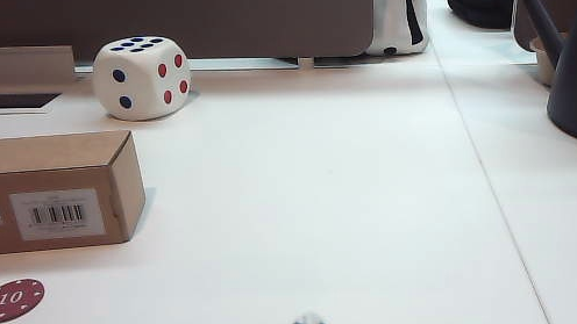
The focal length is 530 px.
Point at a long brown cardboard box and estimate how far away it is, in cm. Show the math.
Location: (56, 186)
Edges: (56, 134), (64, 248)
Size in the image = sqrt((64 - 56)**2 + (248 - 134)**2) = 114 px
Real size ~ 9.0 cm
Distance = focal length * real size / size in the image = 530 * 9.0 / 114 = 41.8 cm
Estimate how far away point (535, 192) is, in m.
0.459
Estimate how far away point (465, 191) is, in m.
0.464
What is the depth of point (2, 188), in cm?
37.9
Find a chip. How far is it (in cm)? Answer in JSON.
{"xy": [11, 301], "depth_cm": 34.9}
